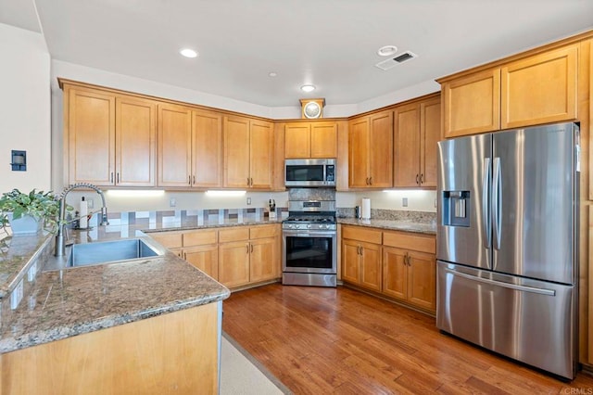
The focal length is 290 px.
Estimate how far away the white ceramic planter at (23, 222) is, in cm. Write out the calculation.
Endpoints: (9, 223), (43, 223)
Real size: about 19.6 cm
Size in the image = 43 - 9 = 34 px
Depth = focal length * real size / size in the image = 290 * 19.6 / 34 = 167.2 cm
